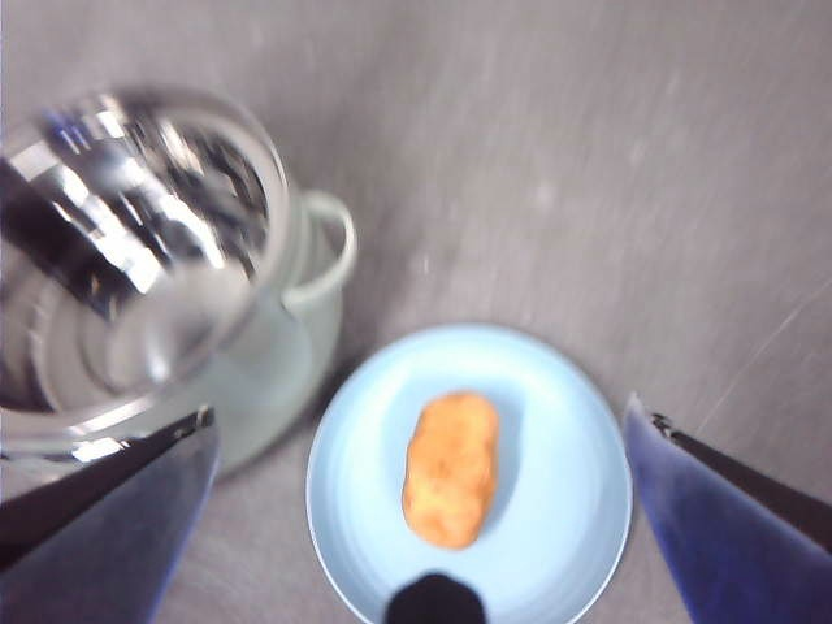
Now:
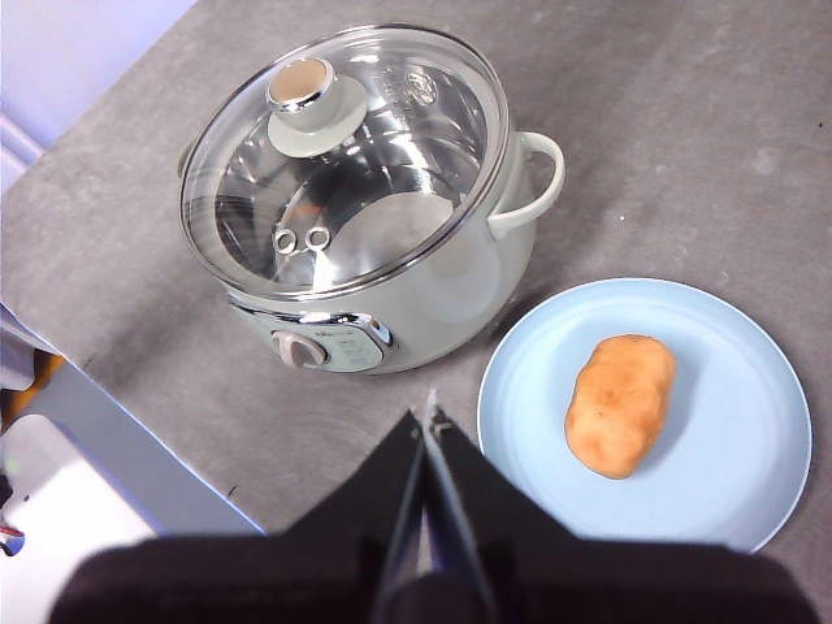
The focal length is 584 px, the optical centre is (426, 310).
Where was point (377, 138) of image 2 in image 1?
[146, 212]
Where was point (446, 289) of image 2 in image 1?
[248, 382]
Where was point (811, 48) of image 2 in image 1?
[568, 84]
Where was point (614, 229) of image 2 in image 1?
[420, 277]
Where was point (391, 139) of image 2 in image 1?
[164, 211]
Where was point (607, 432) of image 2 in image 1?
[446, 506]
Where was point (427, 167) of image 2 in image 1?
[210, 238]
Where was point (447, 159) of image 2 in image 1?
[232, 226]
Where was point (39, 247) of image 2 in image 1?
out of view
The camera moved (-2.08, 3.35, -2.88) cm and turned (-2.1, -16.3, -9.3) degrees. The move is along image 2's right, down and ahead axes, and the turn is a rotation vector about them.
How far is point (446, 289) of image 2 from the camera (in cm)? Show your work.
Match in image 1: (248, 382)
Lens distortion: small
Without the rotation = (248, 382) rotated by (2.1, 16.3, 9.3) degrees = (412, 342)
Disparity in y = 342 - 289 = 53 px
Pixels from centre = 342 - 310 = 32 px
Depth = (focal length · move down - pixels from centre · move ahead) / disparity = (584 · 3.35 - 32 · (-2.88)) / 53 = (1956.4 - (-92.16)) / 53 = 2048.56 / 53 = 38.7 cm
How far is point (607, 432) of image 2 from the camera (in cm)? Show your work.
Match in image 1: (446, 506)
Lens distortion: small
Without the rotation = (446, 506) rotated by (2.1, 16.3, 9.3) degrees = (584, 505)
Disparity in y = 505 - 432 = 73 px
Pixels from centre = 505 - 310 = 195 px
Depth = (focal length · move down - pixels from centre · move ahead) / disparity = (584 · 3.35 - 195 · (-2.88)) / 73 = (1956.4 - (-561.6)) / 73 = 2518 / 73 = 34.5 cm
